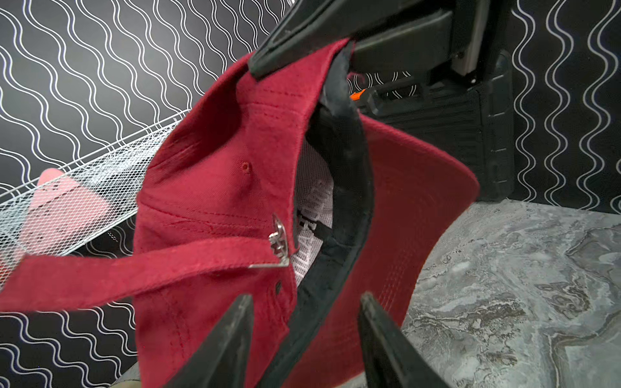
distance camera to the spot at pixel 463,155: 0.45 m
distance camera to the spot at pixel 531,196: 0.48 m
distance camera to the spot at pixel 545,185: 0.45 m
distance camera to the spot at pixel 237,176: 0.15 m
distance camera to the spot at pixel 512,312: 0.31 m
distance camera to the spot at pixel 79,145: 0.45 m
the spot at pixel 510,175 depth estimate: 0.43 m
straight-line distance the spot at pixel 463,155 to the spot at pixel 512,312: 0.27 m
